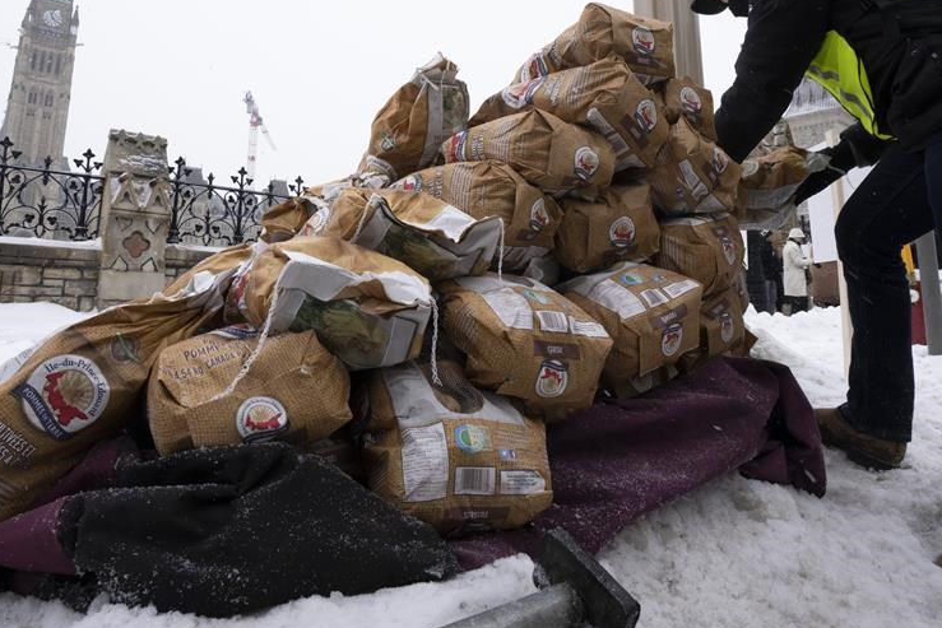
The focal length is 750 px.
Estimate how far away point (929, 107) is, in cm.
132.4
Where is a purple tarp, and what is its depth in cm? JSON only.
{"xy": [586, 469], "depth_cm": 134.9}
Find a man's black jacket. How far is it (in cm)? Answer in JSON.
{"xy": [900, 40], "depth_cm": 134.9}
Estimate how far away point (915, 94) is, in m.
1.324
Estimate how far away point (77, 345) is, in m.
1.122
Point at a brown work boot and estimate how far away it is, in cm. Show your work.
Position in the image: (859, 442)
Edge pixels: (817, 421), (901, 463)
Size in pixels = √((901 - 817)² + (463 - 421)²) = 94 px
Actual size ≈ 20.9 cm
Depth = focal length × actual size / size in pixels = 750 × 20.9 / 94 = 166.8 cm
